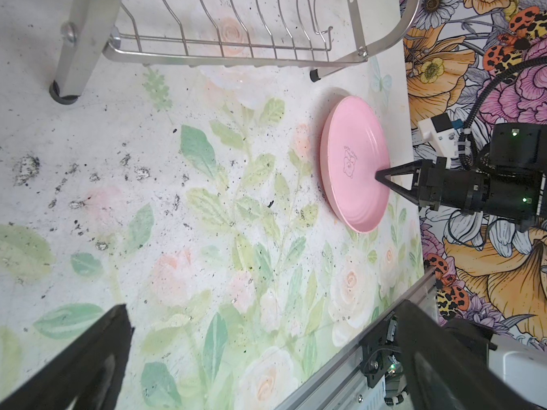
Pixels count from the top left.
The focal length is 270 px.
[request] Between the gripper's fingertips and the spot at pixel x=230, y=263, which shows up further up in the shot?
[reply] the spot at pixel x=230, y=263
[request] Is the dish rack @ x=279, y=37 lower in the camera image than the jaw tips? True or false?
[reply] false
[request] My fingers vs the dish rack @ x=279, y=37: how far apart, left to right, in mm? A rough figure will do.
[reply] right: 22 mm
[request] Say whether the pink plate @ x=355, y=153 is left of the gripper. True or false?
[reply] false
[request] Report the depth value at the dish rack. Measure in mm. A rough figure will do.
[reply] 353 mm
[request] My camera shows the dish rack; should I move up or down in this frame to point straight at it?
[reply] up
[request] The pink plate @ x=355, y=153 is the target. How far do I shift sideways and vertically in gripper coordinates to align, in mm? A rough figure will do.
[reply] right: 157 mm / down: 104 mm
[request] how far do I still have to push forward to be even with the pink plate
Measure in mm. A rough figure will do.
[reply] 364 mm
